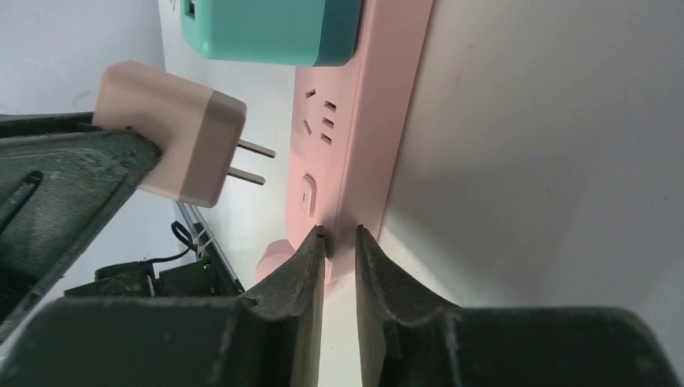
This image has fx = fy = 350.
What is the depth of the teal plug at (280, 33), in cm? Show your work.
Physical span ≈ 4.8 cm
Edges: (183, 33), (356, 33)
Span in the image = 356 - 183 = 173 px
Distance from the camera = focal length * physical span / span in the image = 350 * 4.8 / 173 = 9.7 cm
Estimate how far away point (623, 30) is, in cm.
7.6
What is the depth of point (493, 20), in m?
0.100
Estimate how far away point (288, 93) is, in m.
0.212
